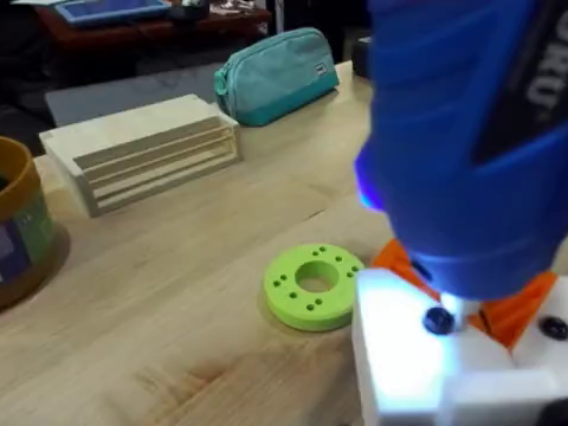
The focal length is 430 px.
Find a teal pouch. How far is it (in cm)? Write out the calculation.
Position in the image: (278, 72)
Edges: (257, 43), (291, 110)
Span in the image = sqrt((291 - 257)^2 + (110 - 43)^2) = 75 px
Physical span: about 10.5 cm
Distance = focal length * physical span / span in the image = 430 * 10.5 / 75 = 60.2 cm
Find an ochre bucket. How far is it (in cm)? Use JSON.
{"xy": [1, 237], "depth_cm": 31.4}
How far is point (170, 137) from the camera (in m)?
0.496
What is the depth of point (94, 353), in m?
0.320
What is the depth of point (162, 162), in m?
0.495
